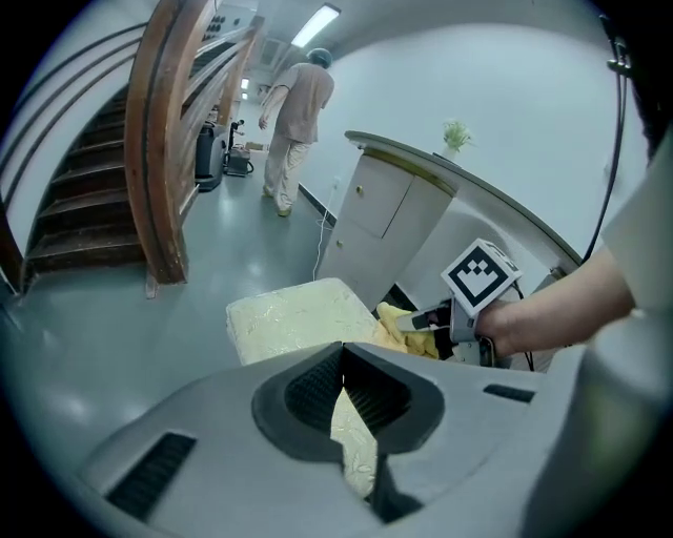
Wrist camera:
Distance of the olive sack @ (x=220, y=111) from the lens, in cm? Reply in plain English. I can't spot any olive sack.
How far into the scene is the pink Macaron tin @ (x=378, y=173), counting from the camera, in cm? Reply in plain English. No pink Macaron tin in view, so I can't say.
Point (x=260, y=219) is it farther from camera than point (x=411, y=307)? yes
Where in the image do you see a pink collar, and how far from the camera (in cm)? The camera can't see the pink collar from here.
